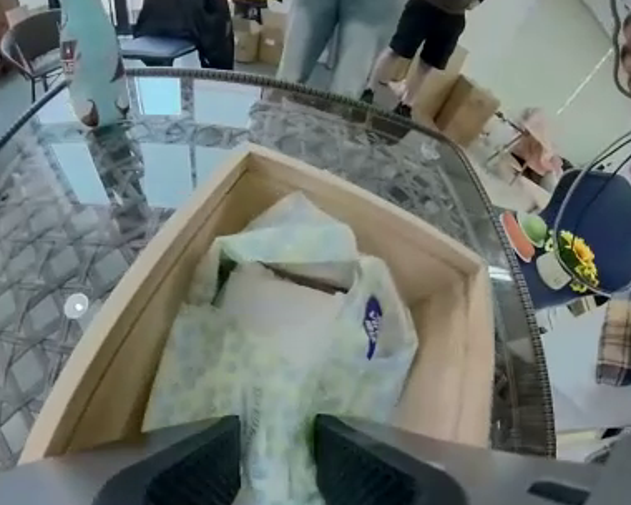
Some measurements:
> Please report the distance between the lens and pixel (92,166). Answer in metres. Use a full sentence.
Pixel (92,166) appears at a camera distance of 0.178 metres.
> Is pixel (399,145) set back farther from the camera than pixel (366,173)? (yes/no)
yes
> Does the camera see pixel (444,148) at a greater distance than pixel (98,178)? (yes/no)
yes
